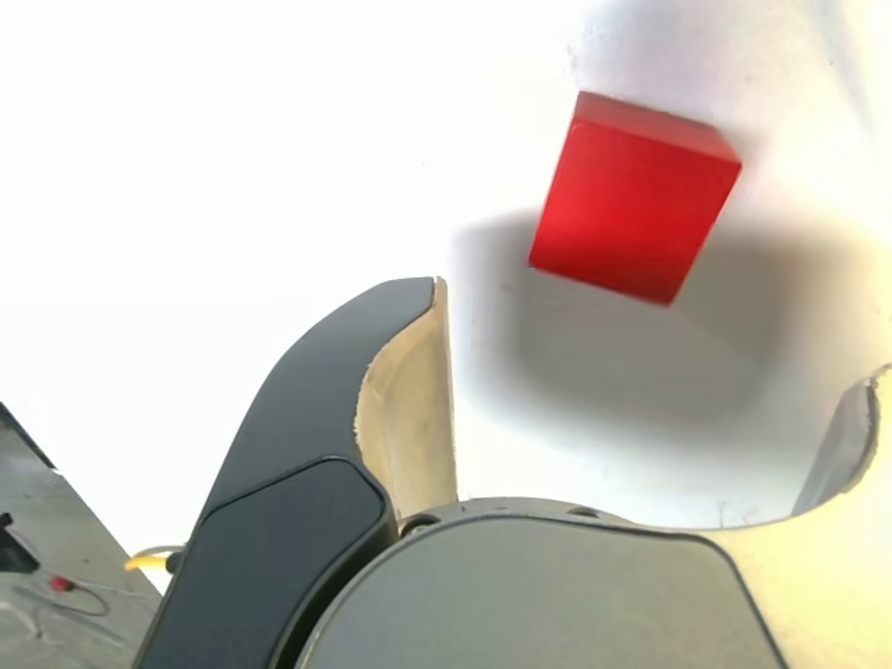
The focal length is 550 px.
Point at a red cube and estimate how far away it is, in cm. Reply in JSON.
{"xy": [633, 195], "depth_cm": 13.1}
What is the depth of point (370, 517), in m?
0.07
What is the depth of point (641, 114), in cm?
14.3
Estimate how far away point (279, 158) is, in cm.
19.2
